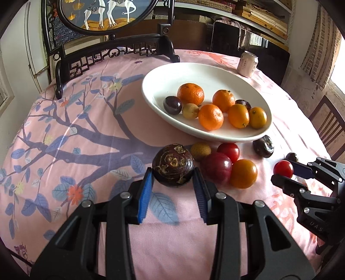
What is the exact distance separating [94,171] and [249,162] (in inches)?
7.66

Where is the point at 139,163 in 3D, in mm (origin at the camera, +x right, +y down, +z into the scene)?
(-41, 33, 160)

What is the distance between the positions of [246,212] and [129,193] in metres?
0.08

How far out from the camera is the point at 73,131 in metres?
0.18

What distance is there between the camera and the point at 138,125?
0.20 m

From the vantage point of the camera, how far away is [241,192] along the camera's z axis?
0.14m

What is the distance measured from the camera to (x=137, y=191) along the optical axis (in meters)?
0.09

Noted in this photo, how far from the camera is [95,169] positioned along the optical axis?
14.8 cm

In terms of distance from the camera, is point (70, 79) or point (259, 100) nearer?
point (259, 100)

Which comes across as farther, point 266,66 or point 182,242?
point 266,66

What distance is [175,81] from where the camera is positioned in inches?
10.88

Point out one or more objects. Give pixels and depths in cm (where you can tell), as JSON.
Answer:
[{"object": "carved black stand", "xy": [112, 54], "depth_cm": 32.2}, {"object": "dark brown patterned fruit", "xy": [173, 165], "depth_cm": 11.1}, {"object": "white oval plate", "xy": [164, 77], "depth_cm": 26.6}, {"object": "small brown fruit", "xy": [200, 151], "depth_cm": 15.7}, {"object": "chair", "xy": [330, 125]}, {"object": "red plum", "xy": [216, 167], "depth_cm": 13.0}]

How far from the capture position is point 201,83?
29.3cm

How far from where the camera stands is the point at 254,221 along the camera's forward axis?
55 millimetres

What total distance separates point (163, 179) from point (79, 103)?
0.826 ft

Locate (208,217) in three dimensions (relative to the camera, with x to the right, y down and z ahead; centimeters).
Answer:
(2.1, 4.8, 6.6)

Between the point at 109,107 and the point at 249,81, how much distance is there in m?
0.42

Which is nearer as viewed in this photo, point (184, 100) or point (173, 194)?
point (173, 194)
